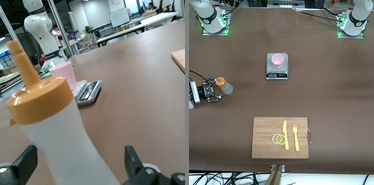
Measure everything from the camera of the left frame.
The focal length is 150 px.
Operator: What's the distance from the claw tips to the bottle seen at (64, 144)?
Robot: 49mm
